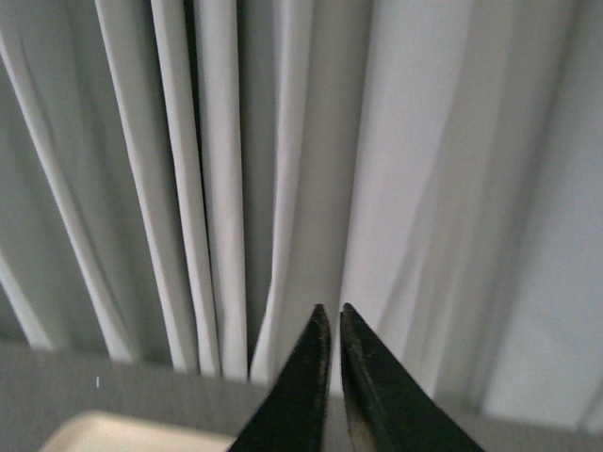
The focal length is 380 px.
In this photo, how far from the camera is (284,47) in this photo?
27.3cm

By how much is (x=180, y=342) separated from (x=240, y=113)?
0.289m

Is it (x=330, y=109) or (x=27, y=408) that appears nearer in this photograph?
(x=330, y=109)

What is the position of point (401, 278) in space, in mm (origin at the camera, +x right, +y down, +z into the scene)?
(94, 45, 353)

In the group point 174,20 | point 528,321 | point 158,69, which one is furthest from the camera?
point 528,321

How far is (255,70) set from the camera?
0.310m

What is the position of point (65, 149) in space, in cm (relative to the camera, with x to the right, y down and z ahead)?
(-23.3, -8.0, 36.7)

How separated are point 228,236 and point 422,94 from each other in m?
0.219

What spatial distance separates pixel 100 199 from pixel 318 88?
0.269 m

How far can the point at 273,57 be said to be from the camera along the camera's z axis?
0.981 ft

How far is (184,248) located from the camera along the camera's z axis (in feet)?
1.323

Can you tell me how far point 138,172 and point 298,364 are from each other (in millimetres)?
311

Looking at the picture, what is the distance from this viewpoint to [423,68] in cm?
27.6

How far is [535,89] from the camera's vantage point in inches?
11.50

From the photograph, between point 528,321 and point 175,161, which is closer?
point 175,161

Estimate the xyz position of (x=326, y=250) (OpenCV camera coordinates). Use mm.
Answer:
(26, 20, 391)

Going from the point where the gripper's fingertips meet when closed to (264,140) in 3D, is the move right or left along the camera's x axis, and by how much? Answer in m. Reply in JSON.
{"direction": "left", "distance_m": 0.042}

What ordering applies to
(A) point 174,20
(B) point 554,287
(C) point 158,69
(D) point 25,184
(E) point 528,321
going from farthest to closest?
(D) point 25,184, (E) point 528,321, (B) point 554,287, (C) point 158,69, (A) point 174,20

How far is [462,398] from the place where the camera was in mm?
457

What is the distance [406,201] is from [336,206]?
0.075 m

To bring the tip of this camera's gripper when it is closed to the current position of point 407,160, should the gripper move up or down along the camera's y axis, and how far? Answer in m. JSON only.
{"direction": "up", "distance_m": 0.079}

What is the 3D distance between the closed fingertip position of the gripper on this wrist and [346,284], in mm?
300

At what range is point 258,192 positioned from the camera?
0.367 m

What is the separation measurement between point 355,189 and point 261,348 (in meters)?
0.235

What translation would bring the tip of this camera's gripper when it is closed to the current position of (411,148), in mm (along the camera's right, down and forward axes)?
(79, -88, 198)

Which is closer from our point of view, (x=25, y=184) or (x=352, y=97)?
(x=352, y=97)

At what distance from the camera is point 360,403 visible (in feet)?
0.235
